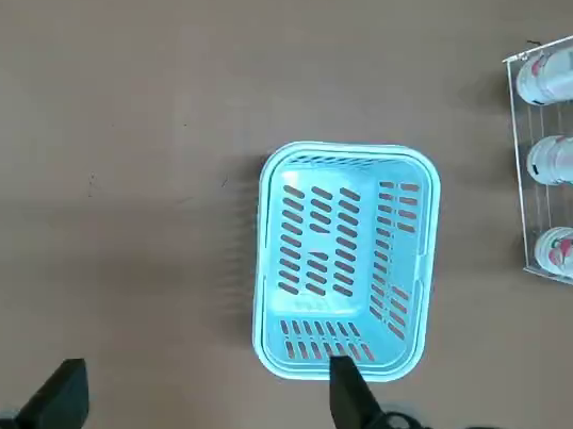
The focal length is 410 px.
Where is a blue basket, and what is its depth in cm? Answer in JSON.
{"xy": [350, 211], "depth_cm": 60.9}
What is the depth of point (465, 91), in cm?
58.9
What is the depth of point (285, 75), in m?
0.585
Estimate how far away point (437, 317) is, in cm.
62.9
